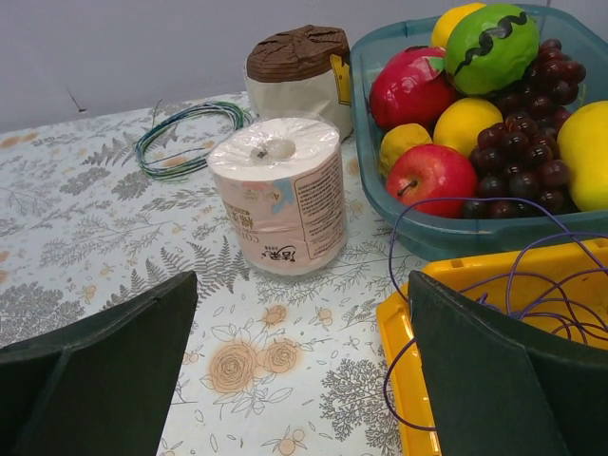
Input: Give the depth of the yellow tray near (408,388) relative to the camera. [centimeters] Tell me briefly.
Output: It's about 23.7 cm away.
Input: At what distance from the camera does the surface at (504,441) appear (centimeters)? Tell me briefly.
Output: The depth is 7.7 cm.
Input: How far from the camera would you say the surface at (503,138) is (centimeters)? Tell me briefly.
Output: Estimated at 30.5 cm.
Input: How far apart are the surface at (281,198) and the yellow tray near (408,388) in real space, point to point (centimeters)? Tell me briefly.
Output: My estimate is 15.9 cm.
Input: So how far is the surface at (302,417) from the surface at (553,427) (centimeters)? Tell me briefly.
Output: Just about 24.0 cm.
